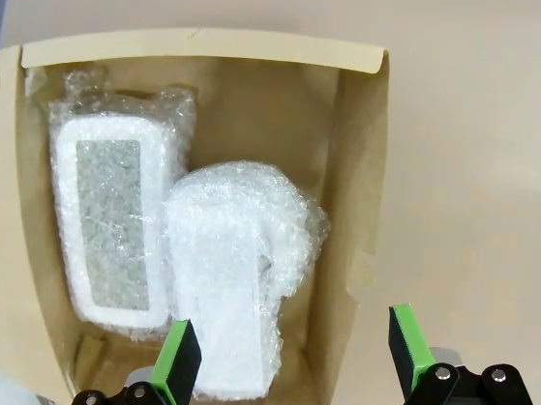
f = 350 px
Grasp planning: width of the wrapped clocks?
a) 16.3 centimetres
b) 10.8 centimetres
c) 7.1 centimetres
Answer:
c
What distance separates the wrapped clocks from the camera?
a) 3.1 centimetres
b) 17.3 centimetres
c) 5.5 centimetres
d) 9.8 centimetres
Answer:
b
